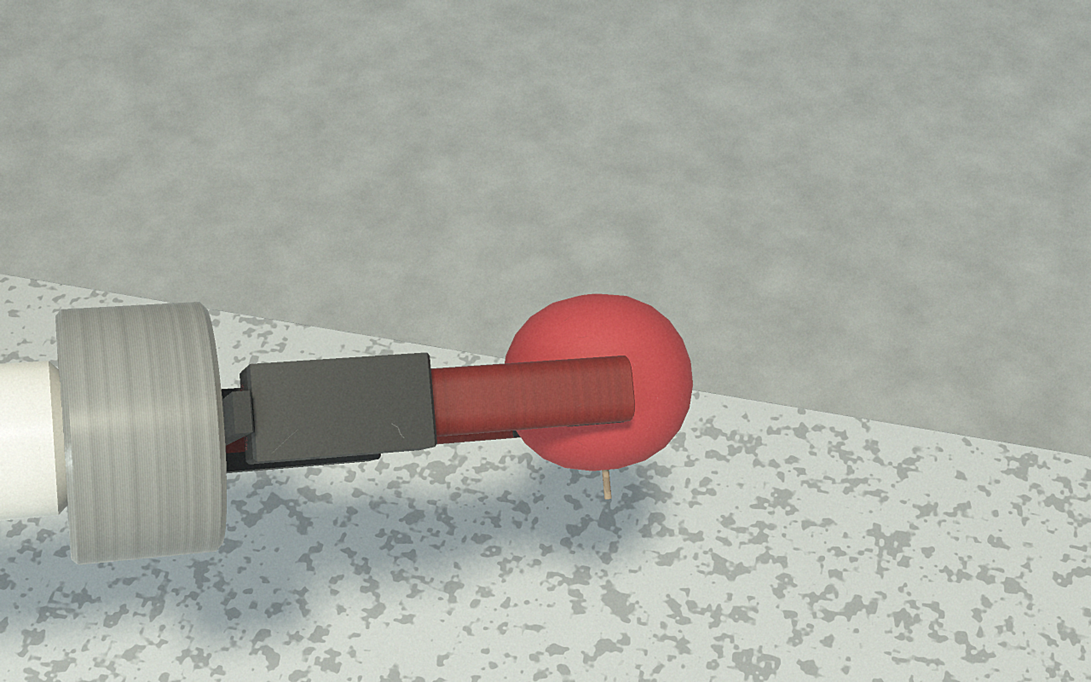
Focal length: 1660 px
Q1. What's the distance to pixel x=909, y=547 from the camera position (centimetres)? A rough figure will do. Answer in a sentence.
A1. The depth of pixel x=909, y=547 is 83 cm.

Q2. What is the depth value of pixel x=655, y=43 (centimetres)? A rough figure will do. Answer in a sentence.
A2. Pixel x=655, y=43 sits 212 cm from the camera.

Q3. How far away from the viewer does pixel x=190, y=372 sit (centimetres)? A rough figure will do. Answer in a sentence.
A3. The camera is separated from pixel x=190, y=372 by 51 cm.

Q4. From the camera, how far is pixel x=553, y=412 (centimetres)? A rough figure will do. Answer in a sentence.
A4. Pixel x=553, y=412 has a depth from the camera of 53 cm.

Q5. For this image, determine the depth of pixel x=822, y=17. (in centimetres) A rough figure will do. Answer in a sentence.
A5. Pixel x=822, y=17 appears at a camera distance of 216 cm.

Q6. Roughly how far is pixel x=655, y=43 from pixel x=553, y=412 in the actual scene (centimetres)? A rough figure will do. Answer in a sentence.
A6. The straight-line distance between pixel x=655, y=43 and pixel x=553, y=412 is 165 cm.

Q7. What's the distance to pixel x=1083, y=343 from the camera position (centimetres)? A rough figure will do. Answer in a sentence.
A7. Pixel x=1083, y=343 appears at a camera distance of 178 cm.

